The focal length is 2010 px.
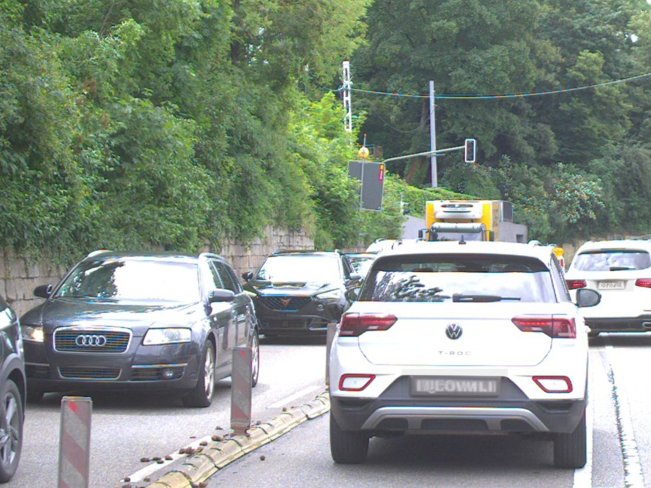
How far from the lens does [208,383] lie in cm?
1832

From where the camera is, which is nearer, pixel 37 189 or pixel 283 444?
pixel 283 444

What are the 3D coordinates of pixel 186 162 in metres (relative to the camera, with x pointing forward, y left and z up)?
(36.42, 2.49, 1.45)

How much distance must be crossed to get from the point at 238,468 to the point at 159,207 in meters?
22.3

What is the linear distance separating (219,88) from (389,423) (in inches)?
1182

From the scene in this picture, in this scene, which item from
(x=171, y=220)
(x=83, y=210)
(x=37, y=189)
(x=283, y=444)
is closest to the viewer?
(x=283, y=444)

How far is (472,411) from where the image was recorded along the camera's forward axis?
12668 mm

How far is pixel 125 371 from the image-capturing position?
1830 centimetres

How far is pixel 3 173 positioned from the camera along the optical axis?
2484 centimetres

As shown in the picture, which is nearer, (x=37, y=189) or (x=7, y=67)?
(x=7, y=67)

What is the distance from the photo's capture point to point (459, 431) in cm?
1282

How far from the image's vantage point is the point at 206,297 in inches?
801

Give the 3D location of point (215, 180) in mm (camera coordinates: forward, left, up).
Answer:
(39278, 2143, 1221)

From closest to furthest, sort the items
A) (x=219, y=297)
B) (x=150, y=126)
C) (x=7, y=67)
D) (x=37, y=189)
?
1. (x=219, y=297)
2. (x=7, y=67)
3. (x=37, y=189)
4. (x=150, y=126)

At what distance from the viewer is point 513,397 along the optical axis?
12.7 m

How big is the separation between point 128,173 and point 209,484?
19.7 metres

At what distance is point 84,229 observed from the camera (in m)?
29.4

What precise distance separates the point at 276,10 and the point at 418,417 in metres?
37.8

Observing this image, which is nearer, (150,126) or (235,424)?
(235,424)

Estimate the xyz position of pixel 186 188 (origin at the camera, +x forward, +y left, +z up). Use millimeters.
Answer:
(36480, 2495, 992)

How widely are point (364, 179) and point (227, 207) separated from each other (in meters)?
24.4

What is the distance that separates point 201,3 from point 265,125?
12.8 metres

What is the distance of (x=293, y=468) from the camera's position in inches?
544
